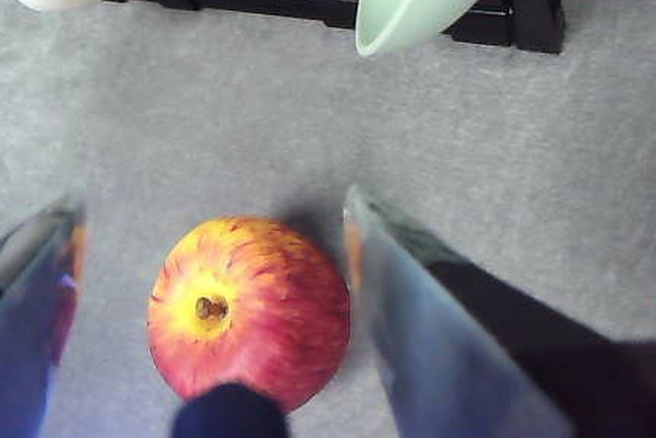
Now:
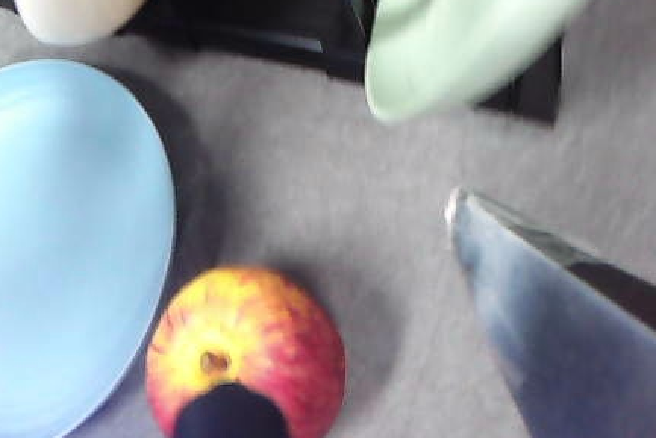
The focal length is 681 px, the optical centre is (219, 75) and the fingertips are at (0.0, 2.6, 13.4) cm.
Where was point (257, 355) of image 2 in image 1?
[249, 297]
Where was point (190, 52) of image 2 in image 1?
[190, 12]
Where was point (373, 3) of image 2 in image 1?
out of view
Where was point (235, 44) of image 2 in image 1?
[233, 0]
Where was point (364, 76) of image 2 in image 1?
[355, 19]
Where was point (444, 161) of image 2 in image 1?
[445, 99]
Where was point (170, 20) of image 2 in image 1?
out of view
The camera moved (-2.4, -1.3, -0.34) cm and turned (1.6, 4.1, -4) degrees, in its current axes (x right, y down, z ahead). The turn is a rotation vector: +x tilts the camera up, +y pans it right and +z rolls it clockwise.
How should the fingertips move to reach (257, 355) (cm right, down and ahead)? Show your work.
Same point in image 1: (249, 297)
Lens distortion: small
Without the rotation = (249, 297) rotated by (-1.6, -4.1, 4) degrees = (184, 318)
Shift in x = 184 - 257 = -73 px
Pixels from centre = 184 - 219 = -35 px
Depth = (focal length · move right - pixels from centre · move ahead) / shift = (681 · (-2.4) - (-35) · (-0.34)) / (-73) = (-1634.4 - 11.9) / (-73) = -1646.3 / (-73) = 22.6 cm
Right of the camera = (x - centre x) · depth / focal length = (257 - 219) · 22.6 / 681 = 1.3 cm
Down from the camera = (y - centre y) · depth / focal length = (355 - 75) · 22.6 / 681 = 9.3 cm
Offset = (right, down, depth) - fingertips = (1.3, 9.3, 22.6) - (0.0, 2.6, 13.4) = (1.3, 6.7, 9.2) cm
Between the fingers? no
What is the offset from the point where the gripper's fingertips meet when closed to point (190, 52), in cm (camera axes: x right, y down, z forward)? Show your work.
Same point in image 1: (190, 12)
Lens distortion: small
Without the rotation = (190, 12) rotated by (-1.6, -4.1, 4) degrees = (145, 27)
Shift in x = 145 - 190 = -45 px
Pixels from centre = 145 - 219 = -74 px
Depth = (focal length · move right - pixels from centre · move ahead) / shift = (681 · (-2.4) - (-74) · (-0.34)) / (-45) = (-1634.4 - 25.16) / (-45) = -1659.56 / (-45) = 36.9 cm
Right of the camera = (x - centre x) · depth / focal length = (190 - 219) · 36.9 / 681 = -1.6 cm
Down from the camera = (y - centre y) · depth / focal length = (52 - 75) · 36.9 / 681 = -1.2 cm
Offset = (right, down, depth) - fingertips = (-1.6, -1.2, 36.9) - (0.0, 2.6, 13.4) = (-1.6, -3.8, 23.5) cm
Between the fingers? no
